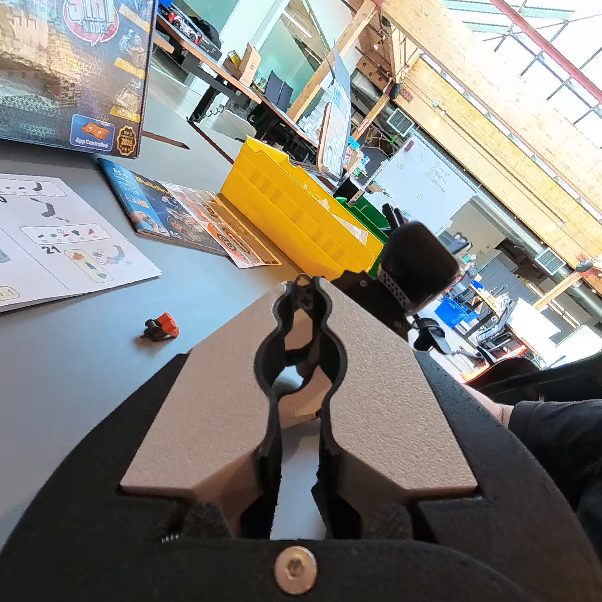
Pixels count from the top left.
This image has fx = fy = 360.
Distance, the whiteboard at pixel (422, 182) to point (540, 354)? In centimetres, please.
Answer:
They're about 216.3 centimetres apart.
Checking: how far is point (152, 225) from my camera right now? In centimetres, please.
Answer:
It's about 37.8 centimetres away.
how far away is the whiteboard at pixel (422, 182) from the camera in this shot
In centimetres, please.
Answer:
Its depth is about 383.6 centimetres.
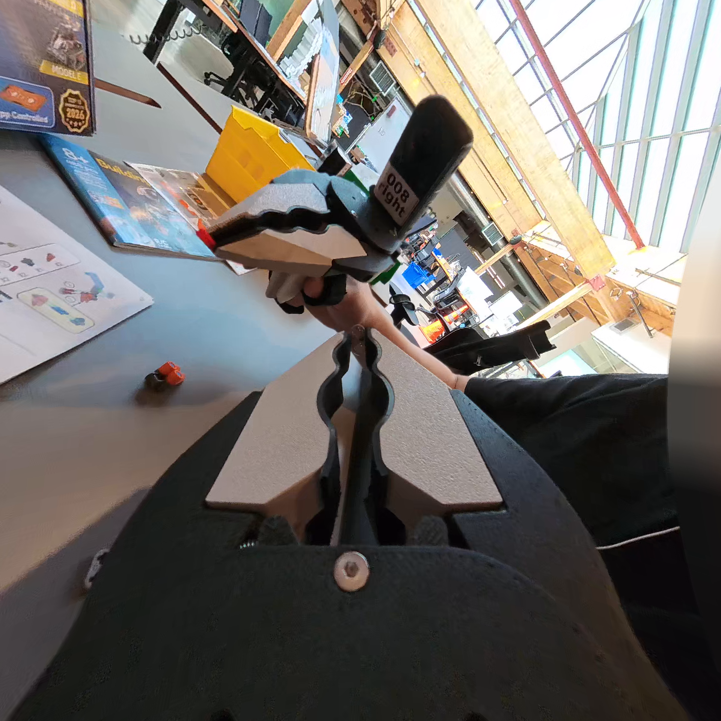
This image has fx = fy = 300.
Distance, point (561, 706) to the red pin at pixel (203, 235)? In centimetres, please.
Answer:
They're about 17.3 centimetres apart.
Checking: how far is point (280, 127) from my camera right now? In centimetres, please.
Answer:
It's about 118.1 centimetres away.
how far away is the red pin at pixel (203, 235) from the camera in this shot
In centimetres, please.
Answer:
Its depth is about 13.9 centimetres.
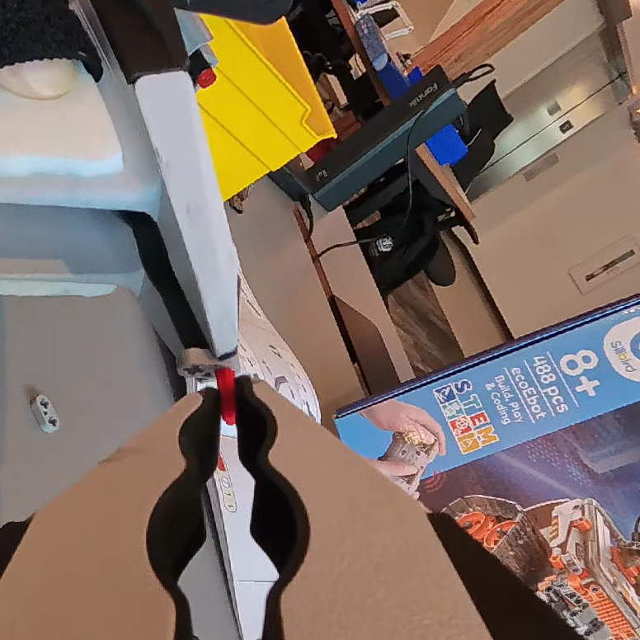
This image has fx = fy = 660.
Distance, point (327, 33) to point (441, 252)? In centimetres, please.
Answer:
They're about 104.2 centimetres apart.
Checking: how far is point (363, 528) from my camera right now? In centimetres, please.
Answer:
It's about 9.0 centimetres away.
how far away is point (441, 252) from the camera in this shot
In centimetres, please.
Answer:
Its depth is about 328.2 centimetres.
